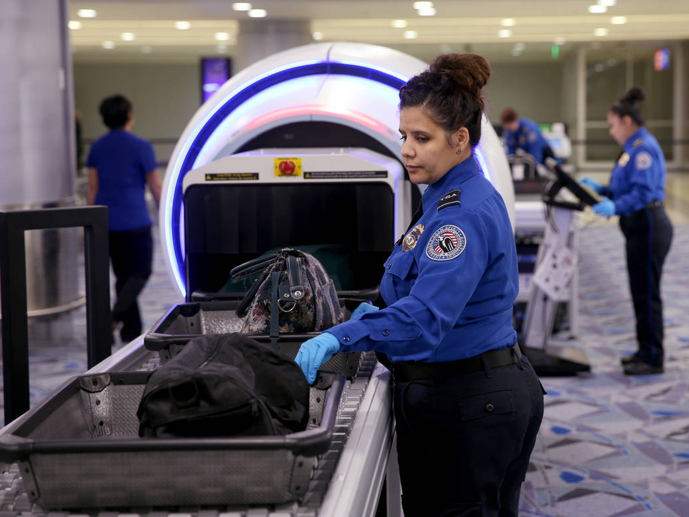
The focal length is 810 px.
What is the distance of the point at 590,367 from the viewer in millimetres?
5064

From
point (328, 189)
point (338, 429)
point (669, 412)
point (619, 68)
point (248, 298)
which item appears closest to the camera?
point (338, 429)

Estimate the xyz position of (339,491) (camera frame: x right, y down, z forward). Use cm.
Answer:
(-1, 38, 133)

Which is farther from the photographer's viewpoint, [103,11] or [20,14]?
[103,11]

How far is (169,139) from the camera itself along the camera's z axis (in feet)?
79.6

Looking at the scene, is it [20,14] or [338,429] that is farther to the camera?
[20,14]

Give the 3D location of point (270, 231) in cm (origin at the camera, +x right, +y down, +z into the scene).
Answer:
(-24, -9, 263)

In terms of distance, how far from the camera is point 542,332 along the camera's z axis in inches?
200

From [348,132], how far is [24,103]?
3.23m

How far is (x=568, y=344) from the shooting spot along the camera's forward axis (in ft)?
18.8

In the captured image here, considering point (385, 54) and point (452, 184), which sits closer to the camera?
point (452, 184)

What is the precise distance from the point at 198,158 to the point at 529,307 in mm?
2745

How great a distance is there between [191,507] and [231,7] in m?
12.0

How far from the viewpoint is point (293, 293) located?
1947mm

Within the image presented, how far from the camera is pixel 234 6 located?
12335 millimetres

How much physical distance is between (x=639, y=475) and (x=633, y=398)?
1.11 metres

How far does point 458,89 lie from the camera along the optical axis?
1.71 m

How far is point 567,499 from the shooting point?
10.9ft

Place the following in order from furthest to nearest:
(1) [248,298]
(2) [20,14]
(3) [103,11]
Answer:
(3) [103,11] > (2) [20,14] > (1) [248,298]

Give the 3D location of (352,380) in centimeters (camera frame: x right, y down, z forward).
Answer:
(2, 29, 195)

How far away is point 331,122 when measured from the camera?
10.1 feet

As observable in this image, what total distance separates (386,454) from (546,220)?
3.61 metres

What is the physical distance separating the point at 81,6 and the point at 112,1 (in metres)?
0.65
